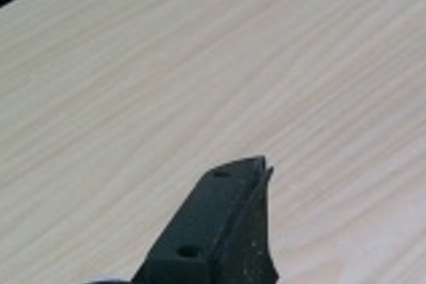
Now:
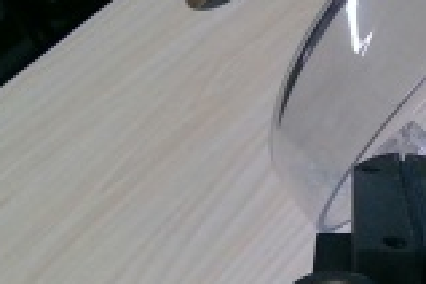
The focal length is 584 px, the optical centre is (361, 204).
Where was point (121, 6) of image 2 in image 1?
out of view
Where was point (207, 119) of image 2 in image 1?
out of view
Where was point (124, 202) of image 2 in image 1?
[289, 3]
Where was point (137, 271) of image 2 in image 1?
[298, 55]
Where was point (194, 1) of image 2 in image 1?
out of view
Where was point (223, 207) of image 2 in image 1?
[385, 14]
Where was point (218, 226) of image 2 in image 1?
[378, 27]
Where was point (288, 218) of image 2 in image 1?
out of view
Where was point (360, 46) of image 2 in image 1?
out of view
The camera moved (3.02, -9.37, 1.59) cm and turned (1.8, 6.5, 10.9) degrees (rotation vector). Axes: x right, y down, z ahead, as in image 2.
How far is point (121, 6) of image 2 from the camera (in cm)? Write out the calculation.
Same point in image 1: out of view, so can't triangulate
Depth by eye ≈ 46.0 cm
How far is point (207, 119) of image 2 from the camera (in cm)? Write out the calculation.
Same point in image 1: out of view, so can't triangulate
Depth by eye ≈ 35.2 cm
